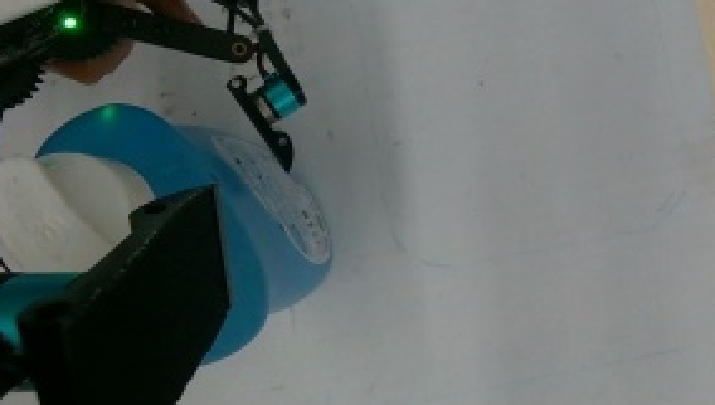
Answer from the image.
Seen from the camera, the spot at pixel (698, 169) lies at a depth of 0.30 metres.
The spot at pixel (532, 129) sits 0.31 metres from the camera.
Seen from the camera, the spot at pixel (343, 111) lies further off than the spot at pixel (159, 363) by about 0.24 metres.
From where the picture was taken, the spot at pixel (371, 363) is about 0.32 metres away.
The spot at pixel (401, 345) is at a depth of 0.32 metres.
The distance of the spot at pixel (215, 76) from the spot at pixel (343, 111) is about 0.08 metres.
The distance of the spot at pixel (698, 169) from the spot at pixel (401, 345) is about 0.20 metres.
